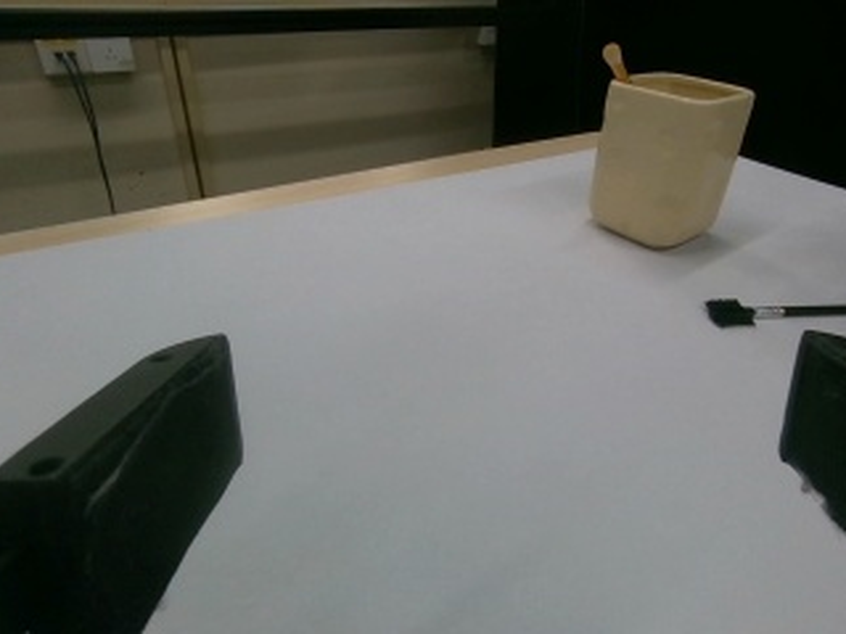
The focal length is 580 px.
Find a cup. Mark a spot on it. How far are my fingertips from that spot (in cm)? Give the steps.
Where the fingertips would meet: pixel (501, 355), depth ≈ 11.4 cm
Cup: pixel (675, 114), depth ≈ 37.8 cm
Forward = object depth - fingertip depth = 37.8 - 11.4 = 26.4 cm
Right of the fingertips ≈ 13.8 cm
Down from the fingertips ≈ -14.2 cm
Total distance = √(forward² + right² + down²) = √(26.4² + 13.8² + (-14.2)²) = 33.0 cm
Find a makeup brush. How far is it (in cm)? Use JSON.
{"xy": [730, 313], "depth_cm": 35.6}
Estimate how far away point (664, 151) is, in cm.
39.2
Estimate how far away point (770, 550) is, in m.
0.218
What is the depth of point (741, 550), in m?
0.217
